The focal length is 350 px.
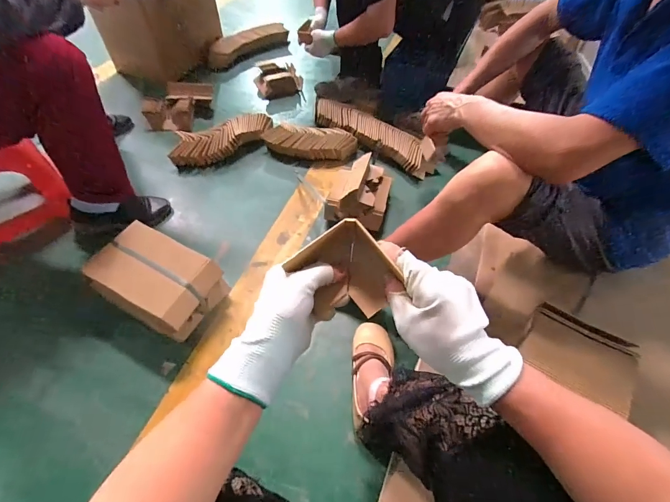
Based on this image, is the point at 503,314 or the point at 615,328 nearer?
the point at 503,314

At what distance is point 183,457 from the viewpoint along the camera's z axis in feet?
0.800

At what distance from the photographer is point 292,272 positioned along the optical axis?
325 millimetres

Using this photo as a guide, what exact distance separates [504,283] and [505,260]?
55mm

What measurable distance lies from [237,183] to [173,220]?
9.52 inches

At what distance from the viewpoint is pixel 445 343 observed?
0.292 meters

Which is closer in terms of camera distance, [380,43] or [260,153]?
[260,153]

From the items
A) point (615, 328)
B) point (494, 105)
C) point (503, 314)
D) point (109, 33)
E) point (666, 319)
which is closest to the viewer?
point (494, 105)

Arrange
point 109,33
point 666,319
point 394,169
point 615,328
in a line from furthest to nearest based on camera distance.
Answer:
point 109,33 → point 394,169 → point 615,328 → point 666,319

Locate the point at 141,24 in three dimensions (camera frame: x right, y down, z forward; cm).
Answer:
(-73.3, -85.8, 132.6)

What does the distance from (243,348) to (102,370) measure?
0.636m

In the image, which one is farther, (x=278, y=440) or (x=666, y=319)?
(x=666, y=319)

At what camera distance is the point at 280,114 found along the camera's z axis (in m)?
1.390

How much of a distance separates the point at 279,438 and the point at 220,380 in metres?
0.500

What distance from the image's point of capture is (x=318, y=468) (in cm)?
66.3

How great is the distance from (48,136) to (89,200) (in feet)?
0.561

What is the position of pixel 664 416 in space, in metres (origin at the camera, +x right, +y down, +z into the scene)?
(0.807, 0.406, 0.859)

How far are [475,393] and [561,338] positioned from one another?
0.443m

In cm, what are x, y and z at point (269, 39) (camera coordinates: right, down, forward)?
(-32.5, -104.9, 173.6)

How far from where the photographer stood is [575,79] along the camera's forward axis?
0.837 m

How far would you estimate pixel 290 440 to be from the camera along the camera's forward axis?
2.294 ft

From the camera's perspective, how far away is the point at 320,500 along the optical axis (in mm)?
624

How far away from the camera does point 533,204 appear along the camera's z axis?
1.943 feet
